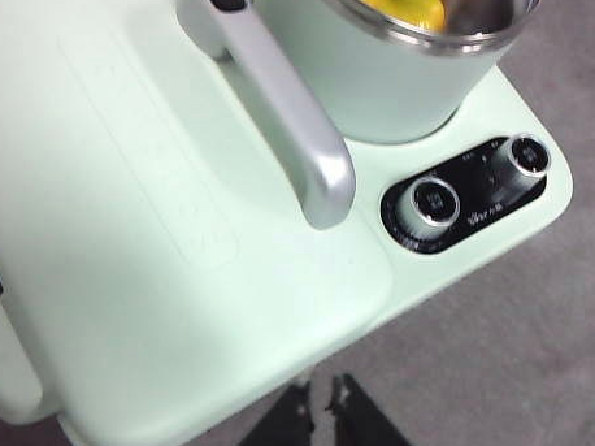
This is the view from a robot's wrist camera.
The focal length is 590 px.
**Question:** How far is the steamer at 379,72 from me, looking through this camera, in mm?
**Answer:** Approximately 310 millimeters.

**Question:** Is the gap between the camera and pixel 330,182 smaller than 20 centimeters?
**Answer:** nope

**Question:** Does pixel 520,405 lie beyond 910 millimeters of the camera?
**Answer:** nope

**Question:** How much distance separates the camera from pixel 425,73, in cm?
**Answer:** It's about 31.1 centimeters away.

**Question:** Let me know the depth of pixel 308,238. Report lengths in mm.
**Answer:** Looks like 285 millimeters.

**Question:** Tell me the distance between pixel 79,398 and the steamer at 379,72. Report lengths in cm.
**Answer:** It comes to 21.0 centimeters.

